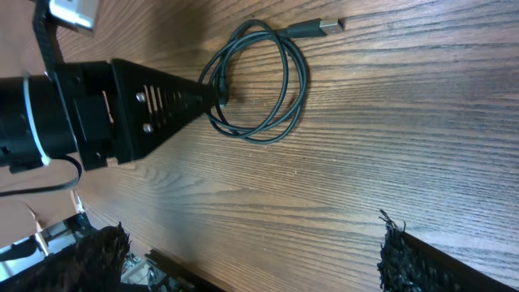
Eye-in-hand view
Would moving the gripper 300 mm in its pointing direction leave it still before the silver-tipped plug near (326, 27)?
A: No
B: Yes
A
How much should the claw move across and up or down to aim at the silver-tipped plug near (326, 27)?
A: 46 mm left; 70 mm down
B: 46 mm right; 70 mm up
C: 46 mm left; 70 mm up
D: 46 mm right; 70 mm down
B
What's the hand-relative offset to the coil near (293, 90)?
A: 30 mm left; 21 mm up; 148 mm forward
B: 30 mm left; 21 mm down; 148 mm forward
C: 30 mm right; 21 mm up; 148 mm forward
D: 30 mm right; 21 mm down; 148 mm forward
C
